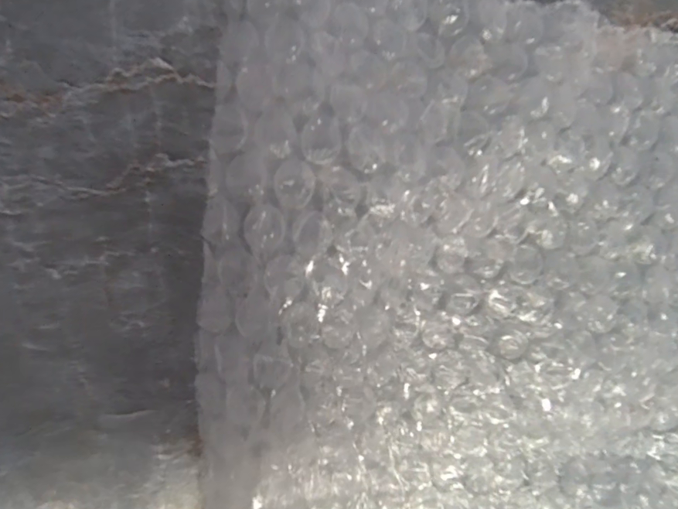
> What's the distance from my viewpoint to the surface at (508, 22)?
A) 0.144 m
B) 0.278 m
A)
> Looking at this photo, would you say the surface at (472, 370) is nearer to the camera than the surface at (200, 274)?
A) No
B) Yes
A)
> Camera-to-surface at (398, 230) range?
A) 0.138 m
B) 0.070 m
A)
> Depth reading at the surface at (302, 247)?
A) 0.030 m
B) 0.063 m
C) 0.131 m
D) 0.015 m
C)
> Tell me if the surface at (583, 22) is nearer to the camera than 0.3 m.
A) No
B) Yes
B)
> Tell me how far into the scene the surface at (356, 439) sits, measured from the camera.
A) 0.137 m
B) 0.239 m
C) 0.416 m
A)
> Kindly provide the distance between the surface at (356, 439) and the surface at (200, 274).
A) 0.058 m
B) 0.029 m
A)
